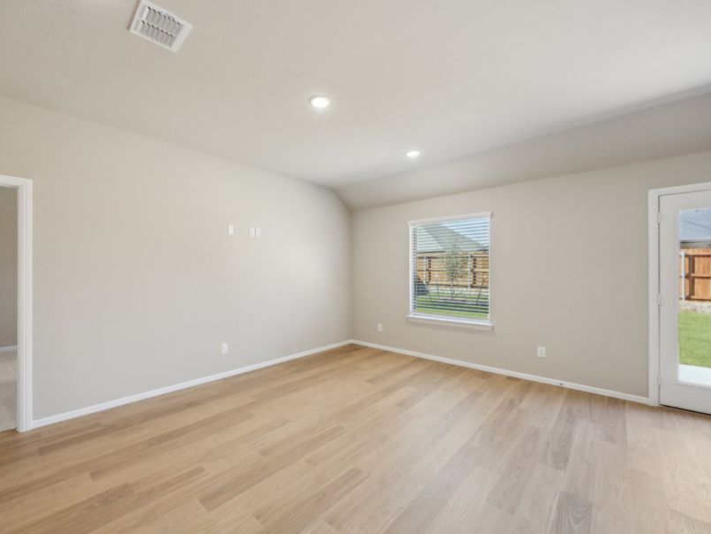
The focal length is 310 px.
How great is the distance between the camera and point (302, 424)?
2750 mm

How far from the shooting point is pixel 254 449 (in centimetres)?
237

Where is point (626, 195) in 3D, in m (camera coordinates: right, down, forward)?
(2.81, -0.75, 3.41)

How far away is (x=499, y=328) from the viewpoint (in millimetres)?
4220

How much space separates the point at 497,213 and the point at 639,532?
3336 millimetres

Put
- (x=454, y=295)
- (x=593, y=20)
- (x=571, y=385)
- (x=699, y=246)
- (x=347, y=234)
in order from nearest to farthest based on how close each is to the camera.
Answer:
(x=593, y=20), (x=699, y=246), (x=571, y=385), (x=454, y=295), (x=347, y=234)

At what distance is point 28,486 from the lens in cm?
188

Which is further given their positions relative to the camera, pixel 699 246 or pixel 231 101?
pixel 699 246

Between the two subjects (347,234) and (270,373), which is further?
(347,234)

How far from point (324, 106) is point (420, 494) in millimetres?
2966

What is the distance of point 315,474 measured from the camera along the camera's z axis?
6.83 feet

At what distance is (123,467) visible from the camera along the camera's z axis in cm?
210

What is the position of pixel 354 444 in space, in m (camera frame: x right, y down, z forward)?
(-0.02, 1.40, 2.47)

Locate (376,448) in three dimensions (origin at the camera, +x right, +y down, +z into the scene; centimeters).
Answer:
(15, 140, 243)

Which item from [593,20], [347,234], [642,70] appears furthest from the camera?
[347,234]

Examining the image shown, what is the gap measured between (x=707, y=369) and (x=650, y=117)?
236 centimetres

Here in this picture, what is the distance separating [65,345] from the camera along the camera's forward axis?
273 centimetres

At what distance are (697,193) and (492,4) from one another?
291cm

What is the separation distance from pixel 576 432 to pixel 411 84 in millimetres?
3120

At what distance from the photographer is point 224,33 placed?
184 cm

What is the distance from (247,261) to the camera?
4.18 metres

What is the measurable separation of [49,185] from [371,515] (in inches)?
144

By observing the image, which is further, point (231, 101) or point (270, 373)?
point (270, 373)
